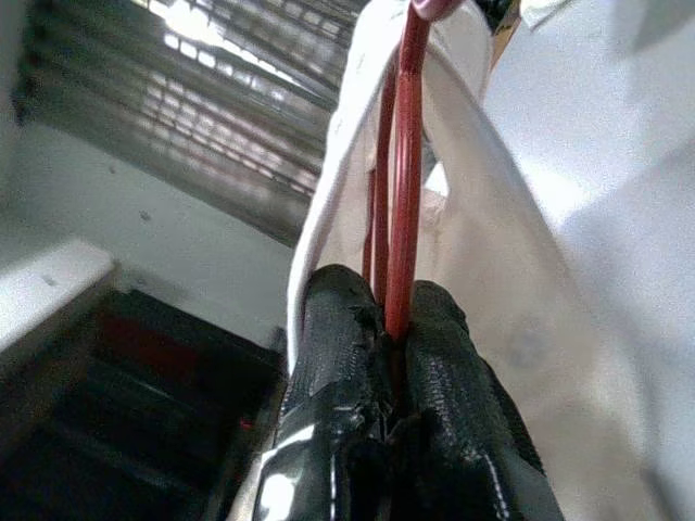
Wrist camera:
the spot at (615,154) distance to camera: 270 mm
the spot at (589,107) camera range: 326 mm
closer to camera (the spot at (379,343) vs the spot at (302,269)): the spot at (379,343)
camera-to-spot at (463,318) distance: 82 mm
